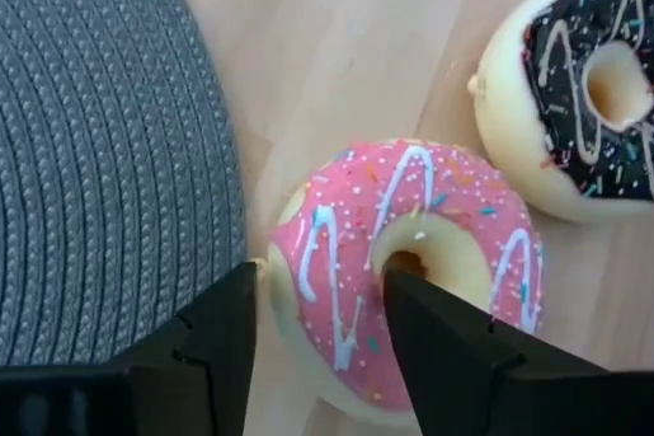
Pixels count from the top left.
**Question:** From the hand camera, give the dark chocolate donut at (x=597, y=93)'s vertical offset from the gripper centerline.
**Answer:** Up: 46mm.

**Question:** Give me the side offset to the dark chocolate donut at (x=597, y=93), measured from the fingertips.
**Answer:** Right: 95mm.

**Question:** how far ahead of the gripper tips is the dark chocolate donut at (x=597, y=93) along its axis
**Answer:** 48mm.

